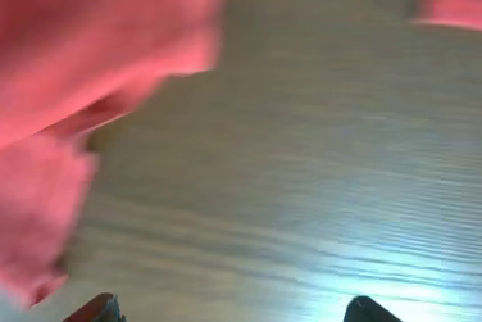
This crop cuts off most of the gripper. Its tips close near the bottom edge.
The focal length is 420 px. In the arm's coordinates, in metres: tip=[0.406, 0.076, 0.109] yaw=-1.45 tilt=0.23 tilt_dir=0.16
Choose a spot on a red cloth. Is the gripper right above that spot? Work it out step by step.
Red cloth: at (7, 37)
Where the gripper would land: (236, 187)
Offset right in the picture ≈ -0.106 m
Offset up in the picture ≈ 0.072 m
Picture right, in the arm's axes = (cos(yaw), sin(yaw)) = (cos(-1.45), sin(-1.45)) = (0.121, -0.993)
Picture up, in the arm's axes = (-sin(yaw), cos(yaw)) = (0.993, 0.121)
Move = offset right × picture right + offset up × picture up = -0.106 × (0.121, -0.993) + 0.072 × (0.993, 0.121) = (0.059, 0.114) m
Goal = tip + move = (0.406, 0.076) + (0.059, 0.114) = (0.465, 0.190) m
Length of the move = √(0.059² + 0.114²) = 0.128 m
Lined up (within 0.02 m)? 0.128 ≥ 0.02, so no
